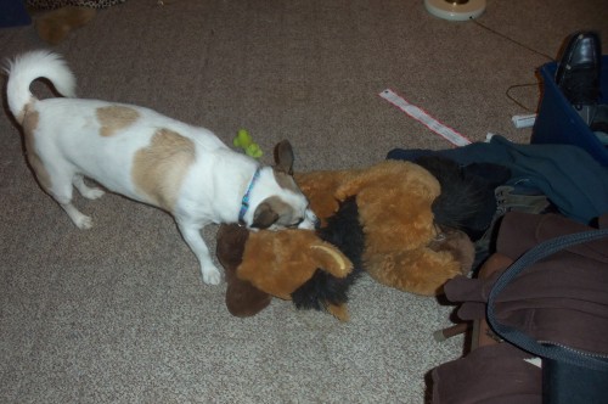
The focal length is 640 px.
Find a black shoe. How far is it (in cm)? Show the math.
Position in the image: (580, 72)
Endpoints: (580, 31), (587, 124)
Size in the image = √((587 - 580)² + (124 - 31)²) = 93 px
True size ≈ 26.0 cm
Distance = focal length · true size / size in the image = 640 · 26.0 / 93 = 178.9 cm
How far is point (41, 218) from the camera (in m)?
1.82
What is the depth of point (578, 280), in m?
1.12
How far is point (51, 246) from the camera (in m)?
1.76
